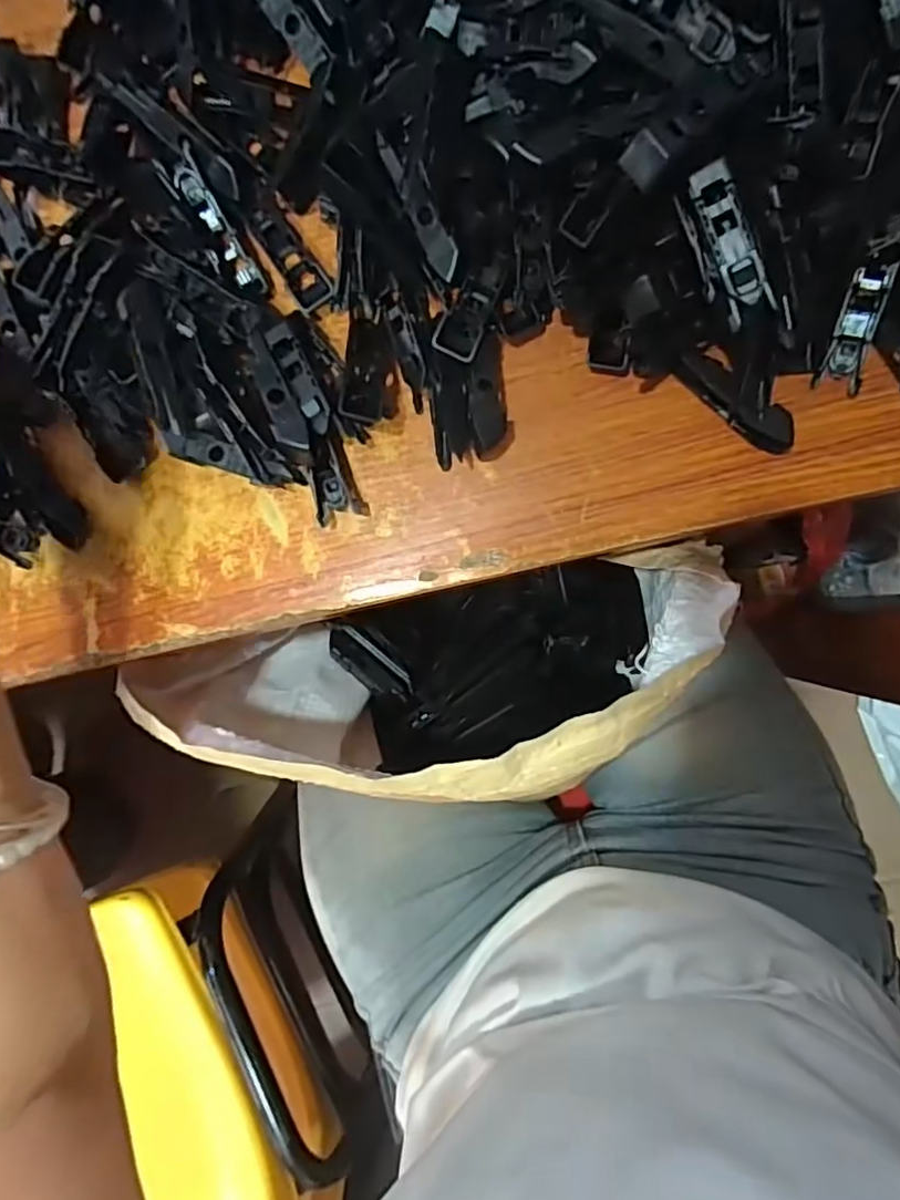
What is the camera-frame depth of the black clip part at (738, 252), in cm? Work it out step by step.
Edges: (716, 160), (774, 314)
Real size parallel to the image plane ≈ 6.4 cm
Size in the image = sqrt((774 - 716)^2 + (314 - 160)^2) = 165 px
Focal length ≈ 650 px
Depth = focal length * real size / size in the image = 650 * 6.4 / 165 = 25.2 cm
